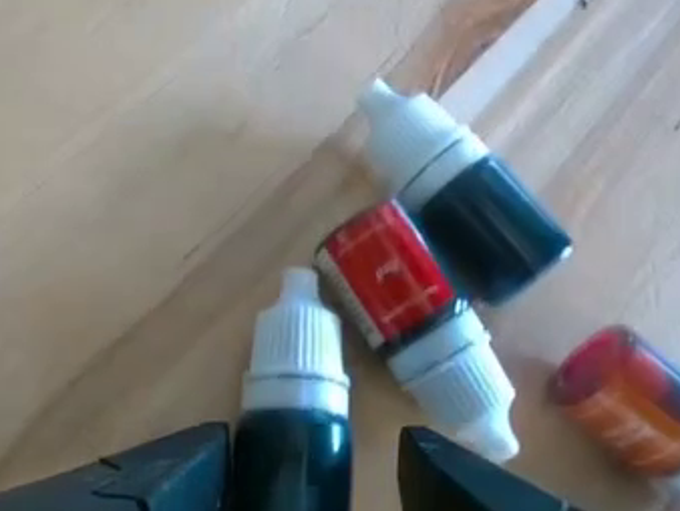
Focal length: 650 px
[request] Which way would a fan aimed from the red-labelled bottle at (630,397) at the white cap at (294,379) push the air, left or right as seen by the camera?
[reply] Left.
[request] Suppose the red-labelled bottle at (630,397) was accidentally set down in the white cap at (294,379)'s spot. To return it, should it go right or left in this view?
[reply] Right.
